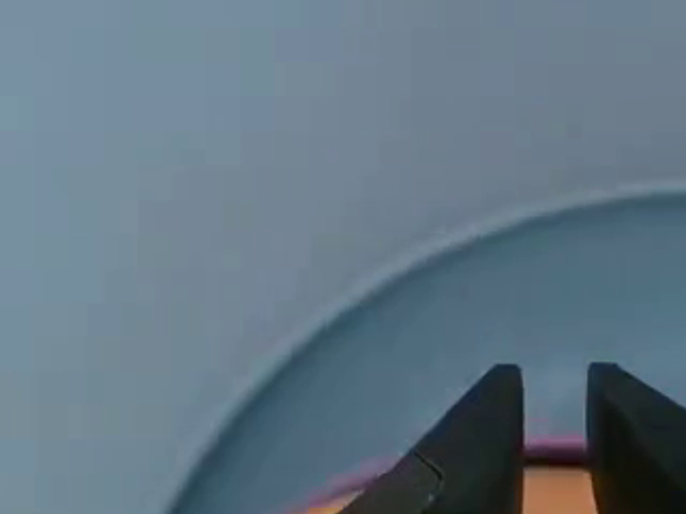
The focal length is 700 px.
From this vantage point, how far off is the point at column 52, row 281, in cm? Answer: 20.8 centimetres from the camera.
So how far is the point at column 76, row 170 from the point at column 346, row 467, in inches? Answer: 4.7 inches
